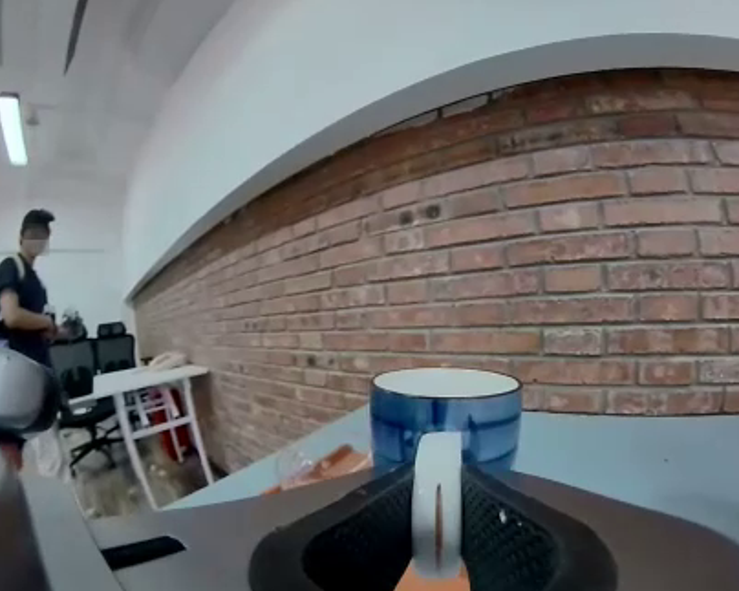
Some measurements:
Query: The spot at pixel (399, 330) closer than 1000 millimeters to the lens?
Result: yes
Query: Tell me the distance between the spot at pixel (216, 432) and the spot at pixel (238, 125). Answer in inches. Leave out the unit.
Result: 60.7
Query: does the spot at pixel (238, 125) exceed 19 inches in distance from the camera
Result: yes
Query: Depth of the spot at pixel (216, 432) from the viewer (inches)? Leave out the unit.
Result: 58.4
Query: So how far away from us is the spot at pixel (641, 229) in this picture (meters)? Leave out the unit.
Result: 0.334
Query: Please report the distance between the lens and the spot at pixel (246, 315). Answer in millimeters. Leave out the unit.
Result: 1126
